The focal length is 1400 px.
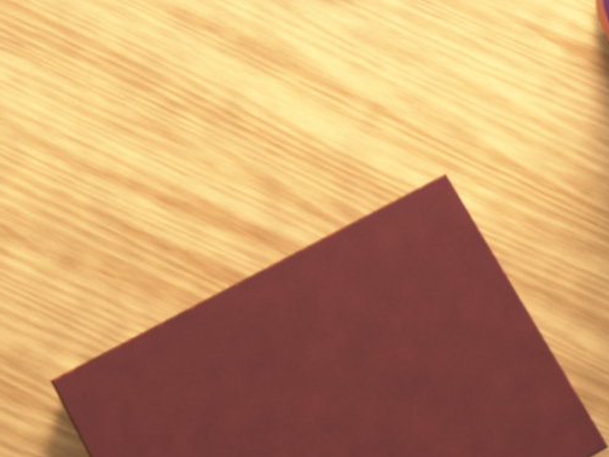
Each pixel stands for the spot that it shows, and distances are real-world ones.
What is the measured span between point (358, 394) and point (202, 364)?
0.173 ft

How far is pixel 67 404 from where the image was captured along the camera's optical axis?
455 mm

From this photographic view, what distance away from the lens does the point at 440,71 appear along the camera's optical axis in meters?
0.55

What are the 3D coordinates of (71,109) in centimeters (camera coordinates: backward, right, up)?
(-53.2, -8.9, 4.5)

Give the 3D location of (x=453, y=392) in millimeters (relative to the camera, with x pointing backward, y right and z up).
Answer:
(-468, 50, -55)

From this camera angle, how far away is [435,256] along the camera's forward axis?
47.9 centimetres

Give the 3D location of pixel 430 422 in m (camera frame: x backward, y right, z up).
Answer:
(-0.465, 0.042, -0.064)

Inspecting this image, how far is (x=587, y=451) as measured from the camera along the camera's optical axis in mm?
467

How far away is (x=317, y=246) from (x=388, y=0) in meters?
0.13

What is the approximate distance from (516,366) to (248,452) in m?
0.10

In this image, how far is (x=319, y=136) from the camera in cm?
53.9

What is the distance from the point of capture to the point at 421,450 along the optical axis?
462 mm

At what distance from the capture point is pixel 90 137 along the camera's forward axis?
0.53 meters

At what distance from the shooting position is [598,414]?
52.2 cm

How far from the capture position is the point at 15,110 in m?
0.53
